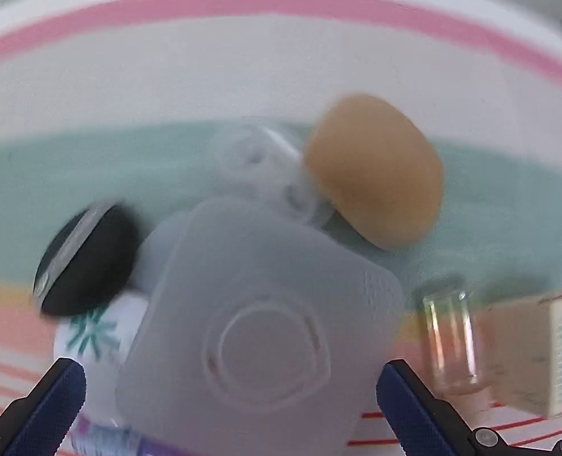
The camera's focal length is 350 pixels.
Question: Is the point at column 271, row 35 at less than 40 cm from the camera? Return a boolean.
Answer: true

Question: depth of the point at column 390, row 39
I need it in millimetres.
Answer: 175 mm

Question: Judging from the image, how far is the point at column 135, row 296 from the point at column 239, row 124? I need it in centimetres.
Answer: 8.7 cm

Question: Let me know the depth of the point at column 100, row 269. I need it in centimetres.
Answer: 11.7 cm

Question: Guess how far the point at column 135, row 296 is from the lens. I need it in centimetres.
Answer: 12.0 cm

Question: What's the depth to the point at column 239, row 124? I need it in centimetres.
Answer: 15.2 cm

